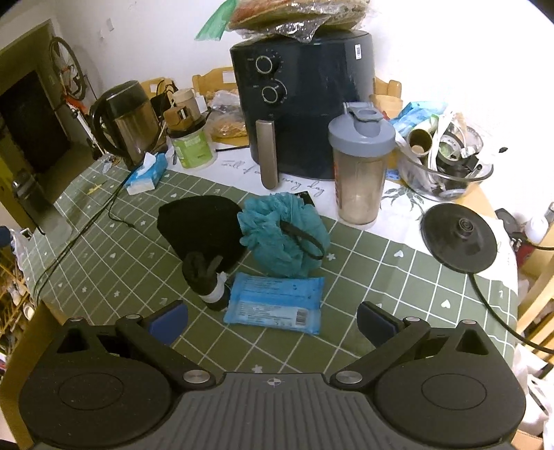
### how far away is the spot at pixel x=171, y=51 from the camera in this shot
About 84.8 cm

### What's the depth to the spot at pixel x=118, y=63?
About 109.7 cm

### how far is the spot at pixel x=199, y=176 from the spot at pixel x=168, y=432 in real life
About 58.0 cm

